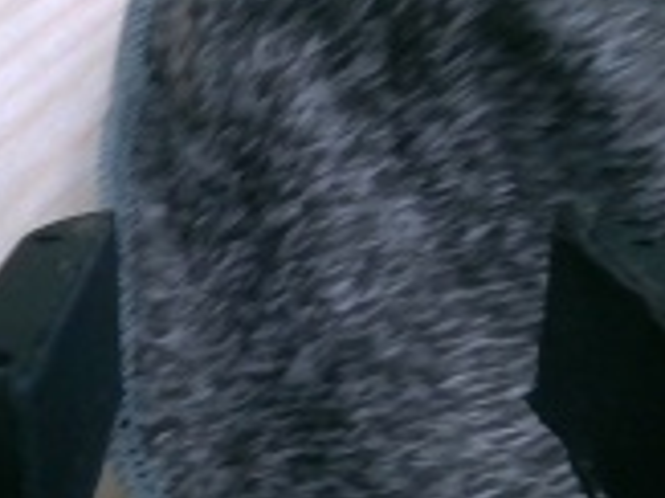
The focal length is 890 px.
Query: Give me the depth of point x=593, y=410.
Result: 0.090 m, roughly.
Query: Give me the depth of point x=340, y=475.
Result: 0.117 m, roughly.
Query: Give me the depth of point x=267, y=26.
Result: 0.135 m, roughly.
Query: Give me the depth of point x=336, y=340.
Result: 0.123 m, roughly.
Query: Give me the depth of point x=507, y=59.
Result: 0.142 m, roughly.
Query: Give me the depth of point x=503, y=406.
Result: 0.123 m, roughly.
